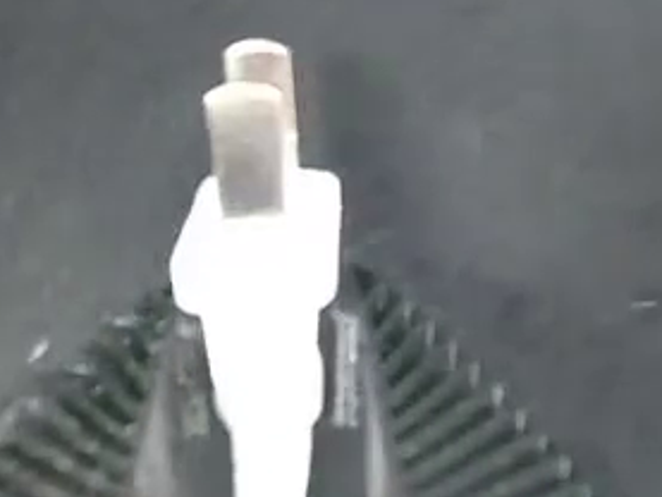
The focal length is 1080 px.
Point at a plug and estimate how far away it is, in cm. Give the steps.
Pixel: (261, 340)
Opposite edges: (172, 285), (326, 306)
Apparent span = √((326 − 172)² + (306 − 285)²) = 155 px
Actual span ≈ 1.7 cm
Depth = focal length × actual span ÷ apparent span = 1080 × 1.7 ÷ 155 = 11.8 cm
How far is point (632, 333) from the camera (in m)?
0.140
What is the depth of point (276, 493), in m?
0.120
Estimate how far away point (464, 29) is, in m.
0.125
